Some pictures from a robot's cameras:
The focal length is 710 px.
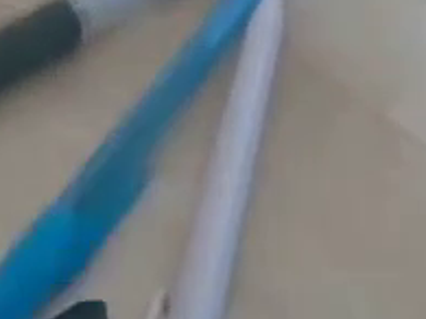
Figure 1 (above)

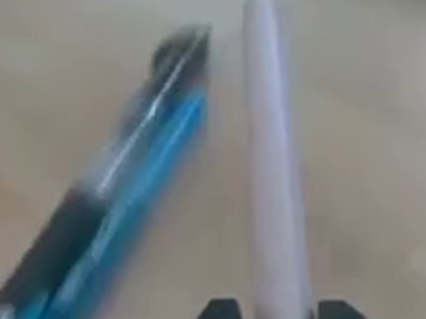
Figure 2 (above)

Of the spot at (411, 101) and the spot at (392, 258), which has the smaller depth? The spot at (392, 258)
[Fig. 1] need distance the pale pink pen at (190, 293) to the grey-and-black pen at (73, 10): Approx. 3.0 inches
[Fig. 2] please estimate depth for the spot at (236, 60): Approx. 9.7 inches
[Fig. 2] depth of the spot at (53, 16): Approx. 10.8 inches
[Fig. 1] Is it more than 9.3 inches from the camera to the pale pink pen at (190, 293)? No
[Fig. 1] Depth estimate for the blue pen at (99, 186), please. Approx. 5.6 inches
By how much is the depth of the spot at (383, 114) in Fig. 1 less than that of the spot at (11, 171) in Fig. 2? 1.2 inches
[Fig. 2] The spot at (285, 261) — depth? Approx. 4.2 inches
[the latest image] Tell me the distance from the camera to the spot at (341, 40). Approx. 10.2 inches
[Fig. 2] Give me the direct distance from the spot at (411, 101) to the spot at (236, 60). Approx. 2.4 inches
